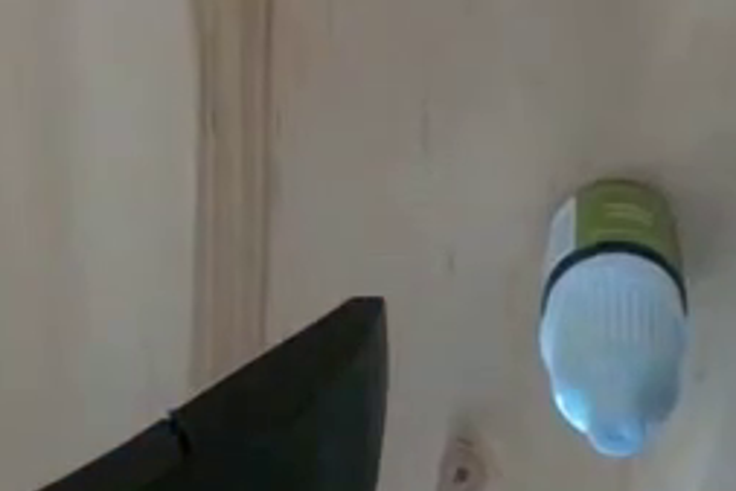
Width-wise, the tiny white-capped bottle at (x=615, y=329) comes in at 0.7 in.
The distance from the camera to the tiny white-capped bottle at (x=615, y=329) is 4.3 in.
